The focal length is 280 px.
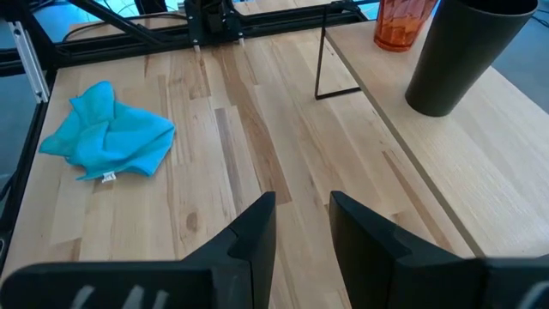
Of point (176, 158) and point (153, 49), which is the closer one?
point (176, 158)

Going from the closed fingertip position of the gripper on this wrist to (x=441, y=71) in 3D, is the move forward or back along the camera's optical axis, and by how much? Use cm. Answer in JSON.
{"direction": "forward", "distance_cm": 19.6}

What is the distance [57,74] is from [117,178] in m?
0.354

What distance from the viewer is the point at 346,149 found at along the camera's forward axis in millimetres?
497

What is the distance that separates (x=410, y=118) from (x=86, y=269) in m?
0.360

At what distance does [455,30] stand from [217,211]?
371 mm

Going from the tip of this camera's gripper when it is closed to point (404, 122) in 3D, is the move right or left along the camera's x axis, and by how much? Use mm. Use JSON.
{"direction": "right", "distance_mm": 139}

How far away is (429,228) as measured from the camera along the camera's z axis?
41.2cm

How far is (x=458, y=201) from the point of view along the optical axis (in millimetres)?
274

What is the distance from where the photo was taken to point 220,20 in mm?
648

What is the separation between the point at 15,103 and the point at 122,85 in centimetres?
21.2

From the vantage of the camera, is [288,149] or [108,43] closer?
[288,149]

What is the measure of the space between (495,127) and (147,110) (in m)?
0.565

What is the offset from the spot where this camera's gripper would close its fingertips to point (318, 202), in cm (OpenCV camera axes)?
(4.9, 5.4, 32.6)

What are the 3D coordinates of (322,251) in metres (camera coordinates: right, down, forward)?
(0.058, 0.134, 0.391)

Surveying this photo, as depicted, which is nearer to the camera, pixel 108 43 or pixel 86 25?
pixel 108 43

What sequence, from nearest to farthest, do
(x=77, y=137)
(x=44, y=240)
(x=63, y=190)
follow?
1. (x=44, y=240)
2. (x=63, y=190)
3. (x=77, y=137)

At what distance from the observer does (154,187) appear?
44.7 cm

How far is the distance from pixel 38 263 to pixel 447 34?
1.878 feet

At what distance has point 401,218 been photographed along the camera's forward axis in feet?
1.383

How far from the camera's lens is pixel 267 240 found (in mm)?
77

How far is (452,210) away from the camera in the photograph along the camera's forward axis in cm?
26.9

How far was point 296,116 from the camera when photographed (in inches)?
21.38

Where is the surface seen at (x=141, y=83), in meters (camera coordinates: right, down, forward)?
(-0.297, -0.155, 0.597)

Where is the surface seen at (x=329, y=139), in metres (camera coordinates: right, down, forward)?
(0.090, -0.030, 0.510)

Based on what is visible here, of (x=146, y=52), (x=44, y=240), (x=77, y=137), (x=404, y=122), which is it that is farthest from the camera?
(x=146, y=52)

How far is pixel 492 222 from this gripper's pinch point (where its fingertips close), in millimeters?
247
